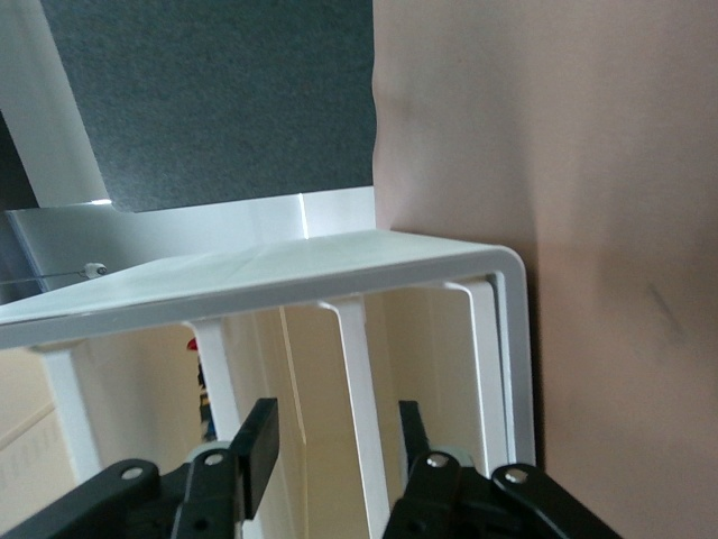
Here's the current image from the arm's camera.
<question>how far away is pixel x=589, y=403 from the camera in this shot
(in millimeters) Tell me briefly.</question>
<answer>The distance between the lens and pixel x=589, y=403 is 182 millimeters.</answer>
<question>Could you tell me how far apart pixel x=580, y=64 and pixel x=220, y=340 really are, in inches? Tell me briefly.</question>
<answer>Measured point to point, pixel x=580, y=64 and pixel x=220, y=340 are 7.4 inches apart.</answer>
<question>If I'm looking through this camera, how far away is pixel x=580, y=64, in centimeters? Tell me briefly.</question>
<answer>The estimated depth of pixel x=580, y=64 from the camera is 16.0 centimeters.</answer>
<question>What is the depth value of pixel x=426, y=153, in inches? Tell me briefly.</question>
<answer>The range from the camera to pixel x=426, y=153 is 14.2 inches.</answer>
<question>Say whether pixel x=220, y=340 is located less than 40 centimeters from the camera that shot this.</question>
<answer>yep</answer>
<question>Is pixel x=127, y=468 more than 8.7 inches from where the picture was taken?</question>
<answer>nope</answer>
